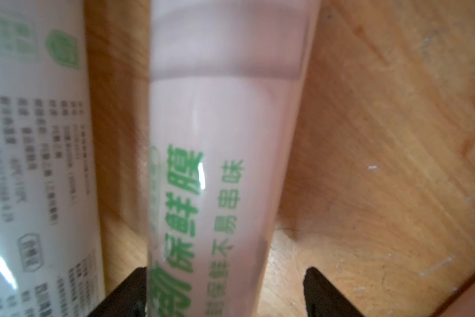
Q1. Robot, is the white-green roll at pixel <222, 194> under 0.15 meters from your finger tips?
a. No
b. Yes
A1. b

